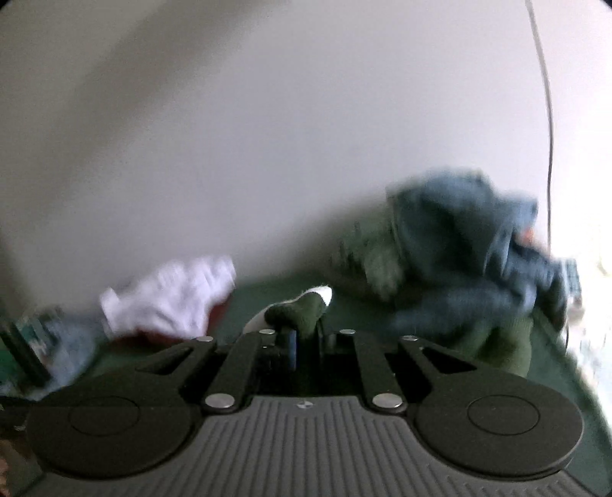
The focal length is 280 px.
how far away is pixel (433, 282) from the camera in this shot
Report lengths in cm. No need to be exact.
Somewhere near 33 cm.

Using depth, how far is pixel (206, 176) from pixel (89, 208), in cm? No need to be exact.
It's about 38 cm.

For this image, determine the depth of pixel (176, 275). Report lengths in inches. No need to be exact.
20 in from the camera.

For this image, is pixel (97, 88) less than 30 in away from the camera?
yes

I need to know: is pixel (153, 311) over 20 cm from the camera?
yes

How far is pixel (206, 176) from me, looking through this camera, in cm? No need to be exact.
Its depth is about 52 cm.

